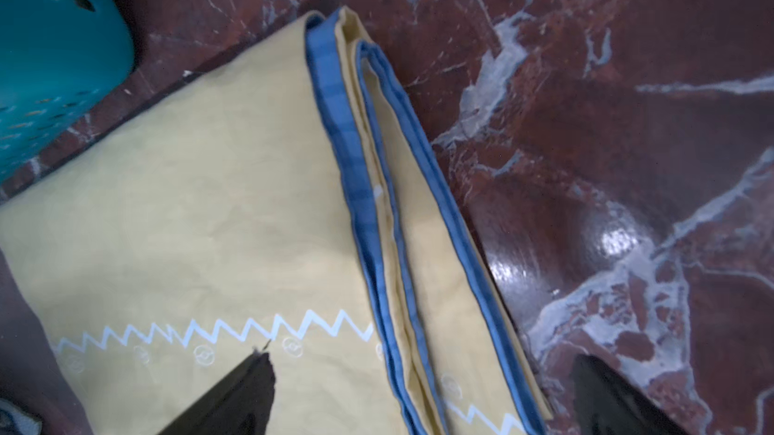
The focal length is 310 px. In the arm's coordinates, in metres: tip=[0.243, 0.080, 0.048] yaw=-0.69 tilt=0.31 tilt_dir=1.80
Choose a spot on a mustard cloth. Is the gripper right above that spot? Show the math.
Mustard cloth: pixel (259, 215)
Where the gripper would land: (446, 294)
Error right in the picture ≈ -0.079 m
Error up in the picture ≈ 0.028 m
Picture right, in the arm's axes = (cos(yaw), sin(yaw)) = (cos(-0.69), sin(-0.69)) = (0.771, -0.637)
Picture up, in the arm's axes = (-sin(yaw), cos(yaw)) = (0.637, 0.771)
Move = error right × picture right + error up × picture up = -0.079 × (0.771, -0.637) + 0.028 × (0.637, 0.771) = (-0.043, 0.072) m
New position = tip + move = (0.243, 0.080) + (-0.043, 0.072) = (0.200, 0.152) m
Distance to move = √((-0.043)² + 0.072²) = 0.084 m
Lined up (within 0.02 m)? 0.084 ≥ 0.02, so no
